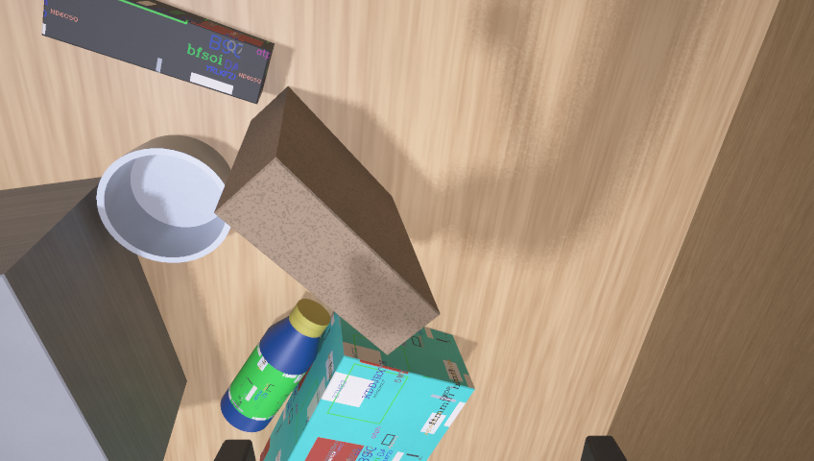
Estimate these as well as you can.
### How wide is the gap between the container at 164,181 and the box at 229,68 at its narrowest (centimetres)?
4

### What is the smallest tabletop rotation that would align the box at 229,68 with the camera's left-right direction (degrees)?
21

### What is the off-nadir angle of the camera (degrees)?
29

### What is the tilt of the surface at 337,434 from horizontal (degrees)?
0

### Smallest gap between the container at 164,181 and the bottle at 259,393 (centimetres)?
8

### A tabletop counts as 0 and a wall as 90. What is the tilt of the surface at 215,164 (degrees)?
86

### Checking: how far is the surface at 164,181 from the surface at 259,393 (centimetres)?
18

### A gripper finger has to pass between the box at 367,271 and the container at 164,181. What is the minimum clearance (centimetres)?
3

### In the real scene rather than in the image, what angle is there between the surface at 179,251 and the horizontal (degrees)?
86

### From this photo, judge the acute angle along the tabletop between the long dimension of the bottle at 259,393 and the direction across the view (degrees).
55

